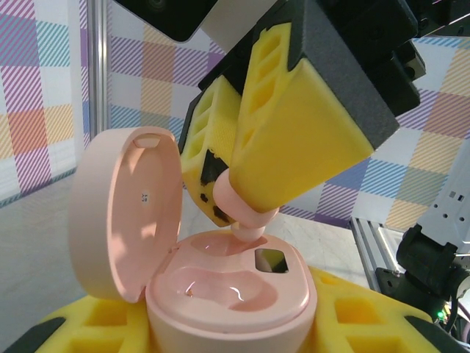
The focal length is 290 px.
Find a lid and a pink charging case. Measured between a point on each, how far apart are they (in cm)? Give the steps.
Lid: pixel (131, 251), depth ≈ 6.8 cm
Pink charging case: pixel (211, 299), depth ≈ 6.1 cm
Gap across the image ≈ 2.1 cm
Depth gap = 6.8 - 6.1 = 0.7 cm
Total distance = sqrt(gap across the image^2 + depth gap^2) = sqrt(2.1^2 + 0.7^2) = 2.2 cm
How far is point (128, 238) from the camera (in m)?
0.068
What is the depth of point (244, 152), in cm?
7.6
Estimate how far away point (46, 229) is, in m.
0.514
